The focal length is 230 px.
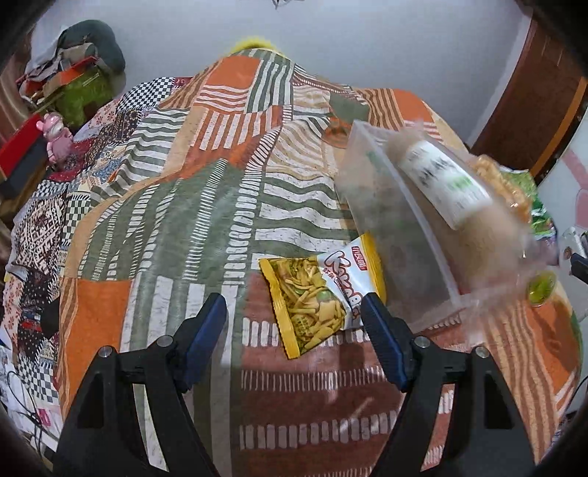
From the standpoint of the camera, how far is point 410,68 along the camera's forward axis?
3.694 ft

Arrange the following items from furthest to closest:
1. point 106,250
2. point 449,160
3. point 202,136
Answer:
point 202,136 > point 106,250 > point 449,160

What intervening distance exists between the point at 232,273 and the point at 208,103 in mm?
425

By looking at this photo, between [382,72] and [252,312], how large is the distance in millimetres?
1728

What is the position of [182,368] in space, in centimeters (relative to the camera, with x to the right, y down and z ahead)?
(-3.9, 4.5, 6.3)

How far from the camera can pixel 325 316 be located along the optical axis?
129mm

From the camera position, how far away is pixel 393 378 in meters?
0.07

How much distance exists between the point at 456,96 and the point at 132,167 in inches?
87.82

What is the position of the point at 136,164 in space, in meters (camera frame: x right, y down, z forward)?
(-0.268, -0.127, 0.303)

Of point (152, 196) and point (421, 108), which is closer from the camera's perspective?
point (152, 196)

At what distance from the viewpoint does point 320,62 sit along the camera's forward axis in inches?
44.30

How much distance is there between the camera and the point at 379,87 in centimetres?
129.0

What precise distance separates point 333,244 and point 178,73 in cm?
153.8

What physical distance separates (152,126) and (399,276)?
0.47 meters

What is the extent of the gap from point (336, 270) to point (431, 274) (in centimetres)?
6.2

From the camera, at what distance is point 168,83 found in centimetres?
58.8

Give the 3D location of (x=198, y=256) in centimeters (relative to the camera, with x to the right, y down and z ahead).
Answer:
(-6.7, 1.3, 14.9)

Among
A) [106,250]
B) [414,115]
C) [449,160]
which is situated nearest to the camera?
[449,160]

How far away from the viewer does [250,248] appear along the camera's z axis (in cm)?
15.6

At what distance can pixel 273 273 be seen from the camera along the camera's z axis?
0.14 metres

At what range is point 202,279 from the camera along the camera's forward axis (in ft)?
0.46

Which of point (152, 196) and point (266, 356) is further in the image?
point (152, 196)

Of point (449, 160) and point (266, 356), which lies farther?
point (266, 356)
